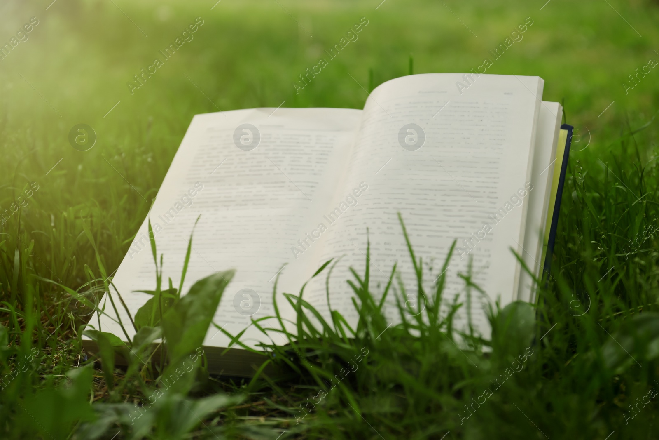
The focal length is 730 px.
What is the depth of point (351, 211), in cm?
41.8
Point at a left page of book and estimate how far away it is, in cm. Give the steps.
Position in the image: (240, 209)
Edges: (123, 337), (327, 108)
Apparent size = √((327 - 123)² + (337 - 108)²) = 307 px
Real size ≈ 19.3 cm
Depth = focal length · real size / apparent size = 730 · 19.3 / 307 = 45.9 cm
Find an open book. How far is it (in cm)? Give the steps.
Position in the image: (357, 189)
Edges: (130, 248), (565, 156)
Apparent size = √((565 - 130)² + (248 - 156)²) = 445 px
Real size ≈ 26.0 cm
Depth = focal length · real size / apparent size = 730 · 26.0 / 445 = 42.7 cm
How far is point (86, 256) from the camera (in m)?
0.491
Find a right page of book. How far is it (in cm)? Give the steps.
Position in the image: (438, 190)
Edges: (352, 321), (493, 75)
Apparent size = √((493 - 352)² + (321 - 75)²) = 284 px
Real size ≈ 15.9 cm
Depth = focal length · real size / apparent size = 730 · 15.9 / 284 = 40.9 cm
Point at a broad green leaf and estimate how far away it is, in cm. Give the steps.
Position in the image: (194, 314)
Edges: (169, 356), (227, 270)
Apparent size = √((227 - 169)² + (356 - 270)²) = 104 px
Real size ≈ 4.9 cm
Depth = focal length · real size / apparent size = 730 · 4.9 / 104 = 34.4 cm
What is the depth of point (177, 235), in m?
0.449
